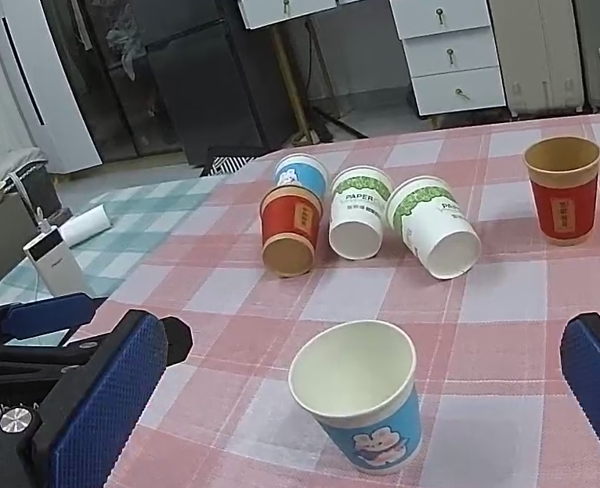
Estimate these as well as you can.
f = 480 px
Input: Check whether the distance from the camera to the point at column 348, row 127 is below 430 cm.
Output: yes
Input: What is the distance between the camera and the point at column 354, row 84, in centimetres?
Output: Around 234.6 cm.
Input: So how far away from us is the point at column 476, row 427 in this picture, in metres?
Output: Somewhere near 0.290 m.
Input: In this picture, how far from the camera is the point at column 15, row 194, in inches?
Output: 46.8 in from the camera.
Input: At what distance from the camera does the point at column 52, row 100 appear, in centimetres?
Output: I'd say 273.5 cm.
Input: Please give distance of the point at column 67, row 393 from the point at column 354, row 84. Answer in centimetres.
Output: ~243.1 cm
